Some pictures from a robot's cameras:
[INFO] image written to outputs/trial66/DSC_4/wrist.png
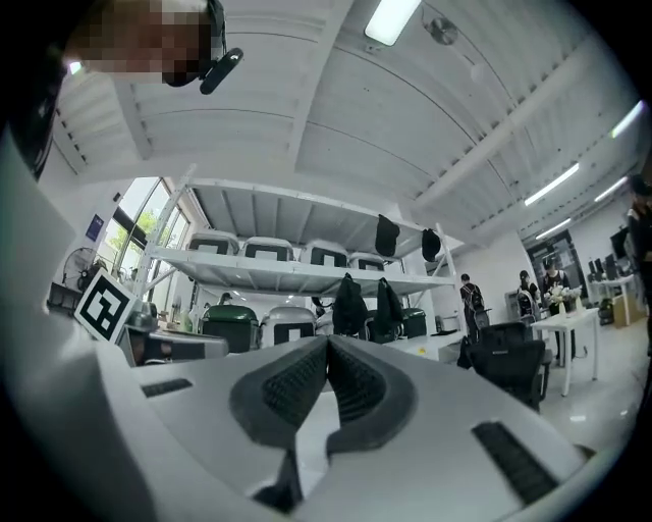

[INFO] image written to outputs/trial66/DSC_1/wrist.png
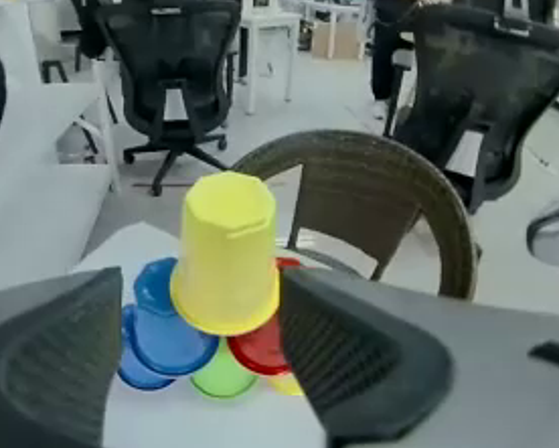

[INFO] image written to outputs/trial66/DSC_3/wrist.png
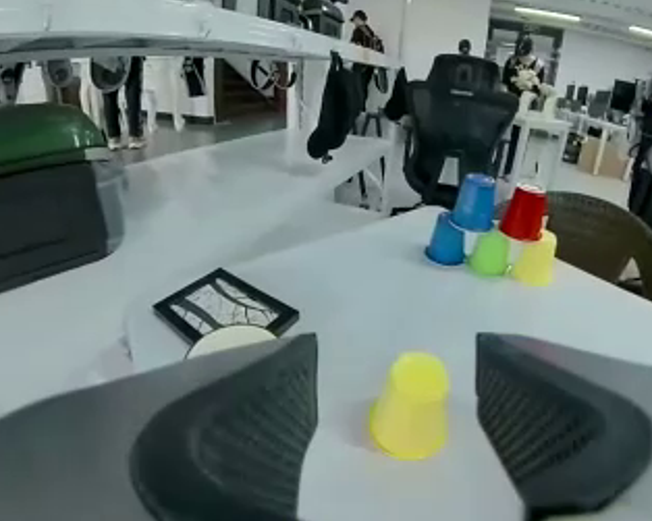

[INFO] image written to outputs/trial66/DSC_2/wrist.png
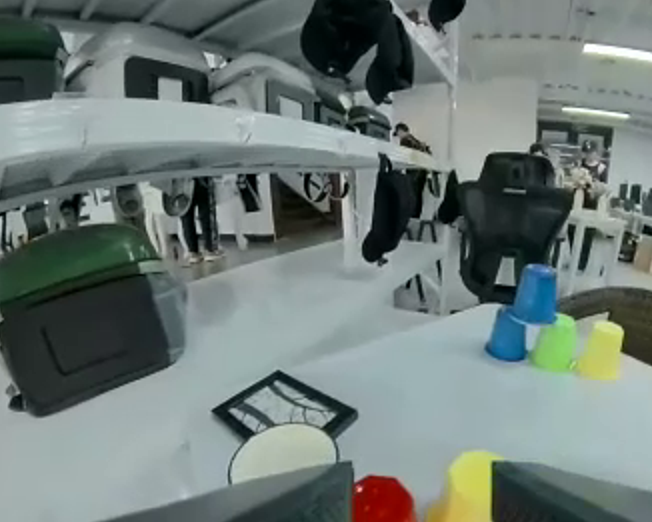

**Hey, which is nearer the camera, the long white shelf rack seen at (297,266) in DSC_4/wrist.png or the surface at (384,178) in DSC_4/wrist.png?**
Checking the long white shelf rack seen at (297,266) in DSC_4/wrist.png against the surface at (384,178) in DSC_4/wrist.png, the one with less depth is the long white shelf rack seen at (297,266) in DSC_4/wrist.png.

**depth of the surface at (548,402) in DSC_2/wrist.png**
The distance between the lens and the surface at (548,402) in DSC_2/wrist.png is 285mm.

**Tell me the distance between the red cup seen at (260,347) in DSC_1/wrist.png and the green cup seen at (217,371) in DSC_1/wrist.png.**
The real-world distance between the red cup seen at (260,347) in DSC_1/wrist.png and the green cup seen at (217,371) in DSC_1/wrist.png is approximately 62mm.

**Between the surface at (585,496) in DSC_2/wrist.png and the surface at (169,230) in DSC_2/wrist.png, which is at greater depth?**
Measured from the camera, the farther of the surface at (585,496) in DSC_2/wrist.png and the surface at (169,230) in DSC_2/wrist.png is the surface at (169,230) in DSC_2/wrist.png.

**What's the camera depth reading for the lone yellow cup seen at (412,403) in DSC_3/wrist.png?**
The depth of the lone yellow cup seen at (412,403) in DSC_3/wrist.png is 228mm.

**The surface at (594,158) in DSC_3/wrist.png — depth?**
The estimated depth of the surface at (594,158) in DSC_3/wrist.png from the camera is 3136mm.

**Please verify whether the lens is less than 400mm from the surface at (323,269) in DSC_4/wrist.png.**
no

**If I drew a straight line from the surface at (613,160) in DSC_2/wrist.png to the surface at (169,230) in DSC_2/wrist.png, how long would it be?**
A straight line from the surface at (613,160) in DSC_2/wrist.png to the surface at (169,230) in DSC_2/wrist.png would be 6729mm long.

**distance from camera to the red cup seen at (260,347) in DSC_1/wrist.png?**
From the look of it, the red cup seen at (260,347) in DSC_1/wrist.png is 253mm from the camera.

